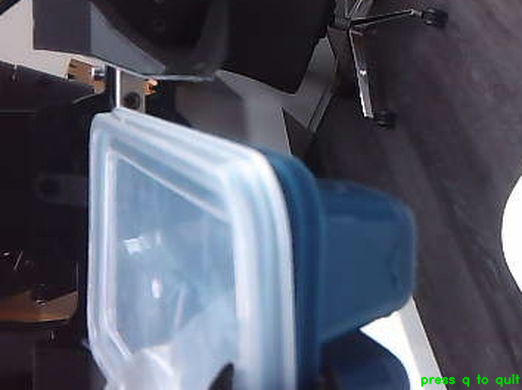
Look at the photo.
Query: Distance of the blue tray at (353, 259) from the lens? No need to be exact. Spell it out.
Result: five inches
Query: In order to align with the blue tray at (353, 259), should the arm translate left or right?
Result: right
